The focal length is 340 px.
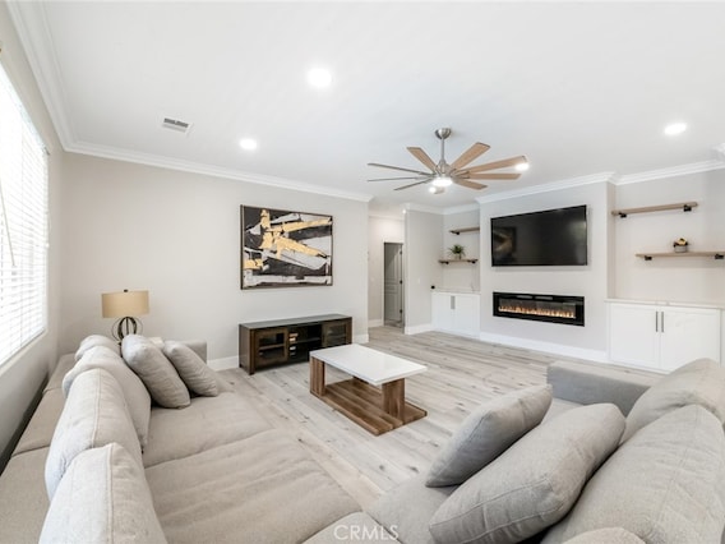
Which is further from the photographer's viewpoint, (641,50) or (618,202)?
(618,202)

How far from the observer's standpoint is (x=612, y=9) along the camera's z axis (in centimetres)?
166

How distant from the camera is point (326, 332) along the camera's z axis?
16.1 feet

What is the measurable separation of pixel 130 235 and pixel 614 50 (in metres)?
4.64

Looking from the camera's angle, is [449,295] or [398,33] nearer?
[398,33]

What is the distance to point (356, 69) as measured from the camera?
2.21 metres

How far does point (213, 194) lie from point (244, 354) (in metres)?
2.10

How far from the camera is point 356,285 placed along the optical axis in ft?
19.0

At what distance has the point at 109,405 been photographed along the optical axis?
129 cm

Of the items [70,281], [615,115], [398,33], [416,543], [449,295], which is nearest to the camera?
[416,543]

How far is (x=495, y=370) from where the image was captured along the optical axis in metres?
4.28

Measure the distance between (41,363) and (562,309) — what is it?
5.93m

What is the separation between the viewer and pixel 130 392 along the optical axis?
1.78 m

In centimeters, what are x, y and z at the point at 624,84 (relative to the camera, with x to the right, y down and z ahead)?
(187, -133, 230)

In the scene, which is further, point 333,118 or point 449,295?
point 449,295

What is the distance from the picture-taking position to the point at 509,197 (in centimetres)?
561

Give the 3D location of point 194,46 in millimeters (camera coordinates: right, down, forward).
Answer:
(-993, -1345, 2064)

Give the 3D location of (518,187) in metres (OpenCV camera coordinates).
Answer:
(2.51, -1.36, 5.25)

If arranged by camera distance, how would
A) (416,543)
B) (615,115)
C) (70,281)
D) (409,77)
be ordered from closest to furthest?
1. (416,543)
2. (409,77)
3. (615,115)
4. (70,281)

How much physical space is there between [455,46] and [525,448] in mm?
2108

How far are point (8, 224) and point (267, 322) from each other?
315 cm

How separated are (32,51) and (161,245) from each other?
2.28 m

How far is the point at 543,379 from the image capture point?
3.90m
